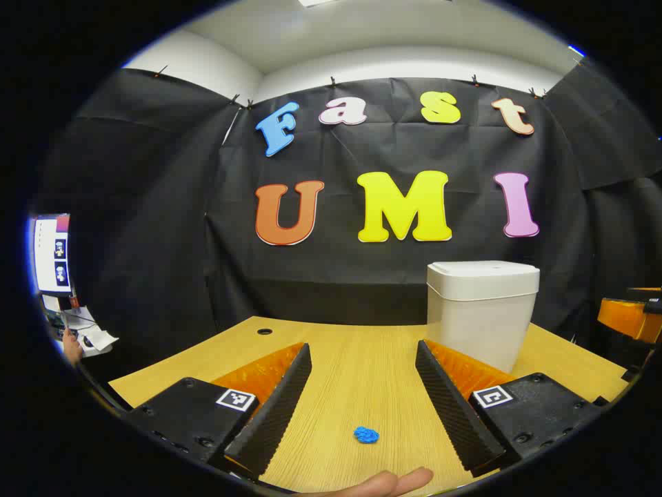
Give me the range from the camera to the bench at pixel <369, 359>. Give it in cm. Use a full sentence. The bench at pixel <369, 359> sits 46.4 centimeters from the camera.
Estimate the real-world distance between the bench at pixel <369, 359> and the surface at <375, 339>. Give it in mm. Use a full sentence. The bench at pixel <369, 359> and the surface at <375, 339> are 127 millimeters apart.
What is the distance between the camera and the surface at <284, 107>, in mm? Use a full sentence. The surface at <284, 107> sits 854 millimeters from the camera.
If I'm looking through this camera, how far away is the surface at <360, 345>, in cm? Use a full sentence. The surface at <360, 345> sits 54.6 centimeters from the camera.
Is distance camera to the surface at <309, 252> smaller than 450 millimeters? no
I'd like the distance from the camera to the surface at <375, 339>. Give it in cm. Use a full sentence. The surface at <375, 339> has a depth from the camera of 58.4 centimeters.
